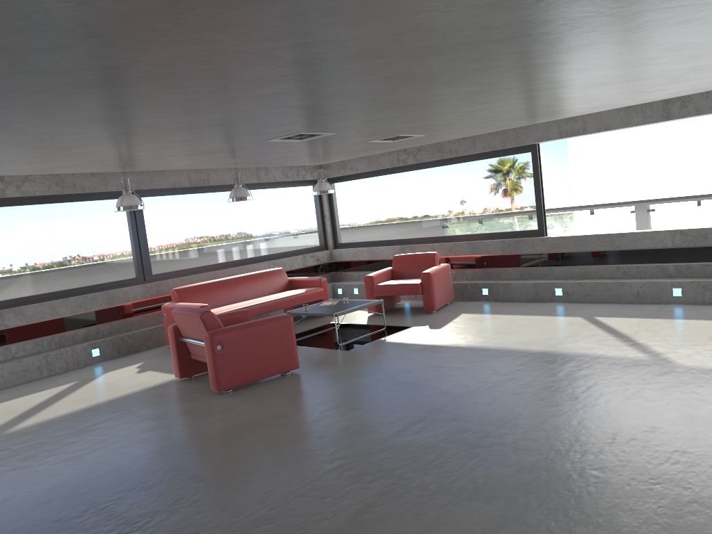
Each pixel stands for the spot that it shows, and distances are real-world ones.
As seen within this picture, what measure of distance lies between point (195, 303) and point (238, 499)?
5.28 metres

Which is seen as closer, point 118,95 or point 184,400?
point 118,95

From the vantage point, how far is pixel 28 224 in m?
8.65

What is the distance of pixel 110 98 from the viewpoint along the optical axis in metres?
3.94

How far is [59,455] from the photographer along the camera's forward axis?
204 inches

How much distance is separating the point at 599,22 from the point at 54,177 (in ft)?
25.5

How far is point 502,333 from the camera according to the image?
7.76 meters

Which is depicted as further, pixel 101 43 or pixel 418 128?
pixel 418 128

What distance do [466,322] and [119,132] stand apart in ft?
17.3

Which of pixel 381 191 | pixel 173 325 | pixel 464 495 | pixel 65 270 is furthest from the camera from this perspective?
pixel 381 191

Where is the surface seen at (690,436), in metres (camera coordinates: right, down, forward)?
(2.23, 1.13, 4.12)

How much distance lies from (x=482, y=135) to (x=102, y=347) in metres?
6.83

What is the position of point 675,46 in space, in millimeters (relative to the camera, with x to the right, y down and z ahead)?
(2266, -1566, 4373)

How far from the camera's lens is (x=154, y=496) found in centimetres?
416

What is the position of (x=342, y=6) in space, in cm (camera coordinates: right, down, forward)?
(-6, -114, 269)

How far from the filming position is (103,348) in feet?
29.3

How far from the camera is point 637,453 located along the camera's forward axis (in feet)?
13.0

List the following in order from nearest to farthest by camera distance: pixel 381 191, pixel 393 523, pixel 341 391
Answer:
pixel 393 523
pixel 341 391
pixel 381 191

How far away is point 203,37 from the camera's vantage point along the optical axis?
2.90 m

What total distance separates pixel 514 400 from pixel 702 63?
3.28 m

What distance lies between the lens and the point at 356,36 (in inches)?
125

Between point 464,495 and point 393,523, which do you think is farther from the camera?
point 464,495

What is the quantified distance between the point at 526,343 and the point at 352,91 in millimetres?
3861
